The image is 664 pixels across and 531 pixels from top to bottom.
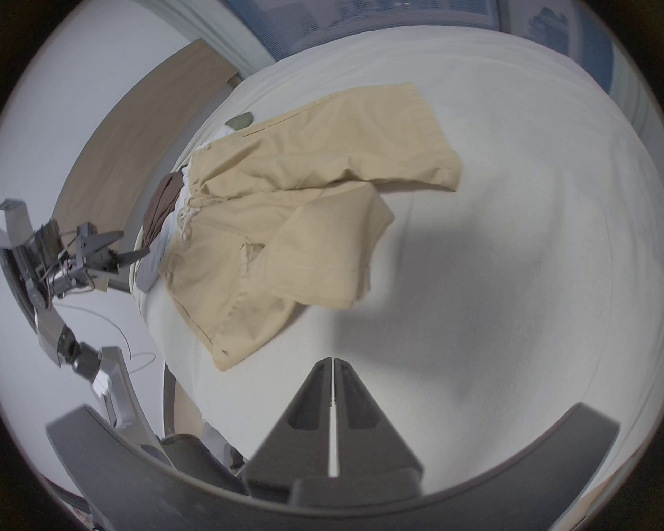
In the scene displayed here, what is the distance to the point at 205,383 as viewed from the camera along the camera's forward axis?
18.1 centimetres

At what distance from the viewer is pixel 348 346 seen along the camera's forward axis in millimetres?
132

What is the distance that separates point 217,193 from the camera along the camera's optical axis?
0.848 feet

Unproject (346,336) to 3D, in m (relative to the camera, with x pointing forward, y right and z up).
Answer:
(0.135, 0.012, -0.054)

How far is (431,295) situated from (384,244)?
5.6 centimetres

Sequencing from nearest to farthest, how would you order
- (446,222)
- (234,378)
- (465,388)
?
(465,388)
(446,222)
(234,378)

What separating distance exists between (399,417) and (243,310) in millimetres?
174

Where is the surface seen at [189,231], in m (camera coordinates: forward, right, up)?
(0.277, -0.263, 0.066)

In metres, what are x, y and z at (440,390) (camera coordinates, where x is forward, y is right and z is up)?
(0.094, 0.074, -0.084)

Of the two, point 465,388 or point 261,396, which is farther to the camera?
point 261,396

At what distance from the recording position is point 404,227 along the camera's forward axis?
0.468 feet

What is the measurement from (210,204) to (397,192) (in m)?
0.305

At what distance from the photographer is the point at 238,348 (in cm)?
16.4

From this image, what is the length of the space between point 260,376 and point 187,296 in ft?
0.646

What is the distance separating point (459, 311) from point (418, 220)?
7.9 cm

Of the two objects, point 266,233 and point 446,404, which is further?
point 266,233

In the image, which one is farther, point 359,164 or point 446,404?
point 359,164

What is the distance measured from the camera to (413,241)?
5.37 inches

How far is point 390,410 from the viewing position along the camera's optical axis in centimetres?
10.4

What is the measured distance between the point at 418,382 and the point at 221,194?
350 mm

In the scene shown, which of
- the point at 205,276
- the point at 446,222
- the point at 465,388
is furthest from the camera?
the point at 205,276

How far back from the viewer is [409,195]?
0.484 feet

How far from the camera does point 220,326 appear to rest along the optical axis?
0.630 feet
